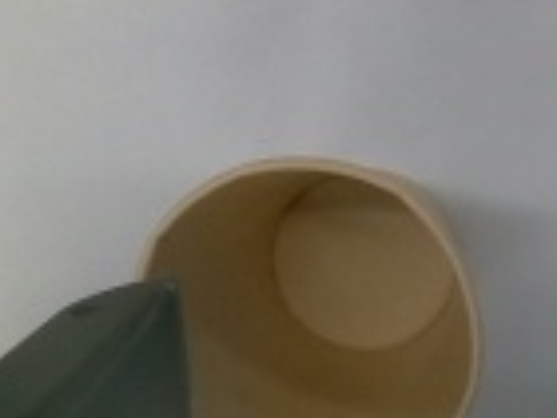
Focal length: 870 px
Let me know the depth of pixel x=105, y=228. Measure in centimetres. Leave out the unit.
28.1
is pixel x=236, y=232 behind pixel x=109, y=212 depth-wise
no
What distance separates pixel x=300, y=260 from the camera? Measure in centimetres. Leave out the unit.
26.5
Distance of pixel x=467, y=41 from the lens? Measure in centimetres. Leave out the unit.
24.4
What's the distance to pixel x=487, y=260 from the camera position? Measure in centimetres. Leave out the unit.
25.3
Distance of pixel x=371, y=17 from the lens? Measure in centimetres. Leave out the unit.
25.0
